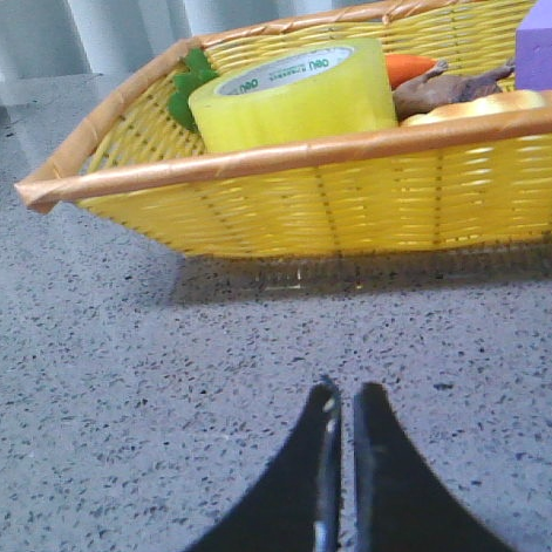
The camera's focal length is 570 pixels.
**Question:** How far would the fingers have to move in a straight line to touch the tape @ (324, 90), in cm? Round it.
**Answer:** Something like 21 centimetres.

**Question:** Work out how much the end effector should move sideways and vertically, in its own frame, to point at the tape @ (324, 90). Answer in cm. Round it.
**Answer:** The gripper should go 1 centimetre to the left and 5 centimetres up.

